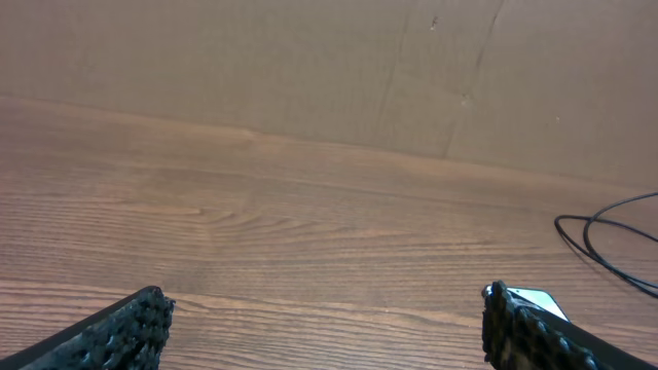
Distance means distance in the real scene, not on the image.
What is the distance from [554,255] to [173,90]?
0.63 metres

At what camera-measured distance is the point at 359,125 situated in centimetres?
62.1

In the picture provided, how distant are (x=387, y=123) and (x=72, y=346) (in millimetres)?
599

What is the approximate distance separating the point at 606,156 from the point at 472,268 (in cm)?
53.1

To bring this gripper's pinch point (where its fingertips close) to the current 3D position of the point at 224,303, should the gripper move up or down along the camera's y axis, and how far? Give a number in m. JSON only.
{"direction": "down", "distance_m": 0.068}

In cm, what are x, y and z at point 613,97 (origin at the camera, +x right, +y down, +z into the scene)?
(53.4, -16.7, 62.3)

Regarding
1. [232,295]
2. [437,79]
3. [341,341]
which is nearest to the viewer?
[341,341]

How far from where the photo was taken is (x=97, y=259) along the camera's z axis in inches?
11.93

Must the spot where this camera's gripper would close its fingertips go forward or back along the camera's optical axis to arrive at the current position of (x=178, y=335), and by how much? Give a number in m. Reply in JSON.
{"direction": "forward", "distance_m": 0.161}

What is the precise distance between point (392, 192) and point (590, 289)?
26.7cm

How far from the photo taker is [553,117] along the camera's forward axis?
636 millimetres

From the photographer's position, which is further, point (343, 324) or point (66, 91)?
point (66, 91)

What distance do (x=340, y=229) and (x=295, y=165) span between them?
0.16m

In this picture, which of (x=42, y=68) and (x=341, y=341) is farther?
(x=42, y=68)

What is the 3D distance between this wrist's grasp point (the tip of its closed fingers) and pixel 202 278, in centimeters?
24.7

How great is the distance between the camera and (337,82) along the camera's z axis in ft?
1.90

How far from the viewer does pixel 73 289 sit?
0.27 metres

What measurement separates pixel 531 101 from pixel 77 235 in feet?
2.35

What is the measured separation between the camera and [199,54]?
54.3cm

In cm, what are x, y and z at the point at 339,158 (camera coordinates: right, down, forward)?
(1.7, -4.6, 57.4)

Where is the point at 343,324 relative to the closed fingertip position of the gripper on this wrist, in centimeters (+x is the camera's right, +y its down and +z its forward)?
(1.3, 8.7, 19.6)

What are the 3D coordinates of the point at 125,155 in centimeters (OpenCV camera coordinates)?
(-28.4, -4.2, 46.2)

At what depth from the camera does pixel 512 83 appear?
598 millimetres

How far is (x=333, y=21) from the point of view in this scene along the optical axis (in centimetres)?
53.1

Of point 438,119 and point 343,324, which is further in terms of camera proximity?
point 438,119

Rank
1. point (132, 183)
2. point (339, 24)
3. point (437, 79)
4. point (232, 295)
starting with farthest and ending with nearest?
point (437, 79) > point (339, 24) > point (132, 183) > point (232, 295)

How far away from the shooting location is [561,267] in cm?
41.8
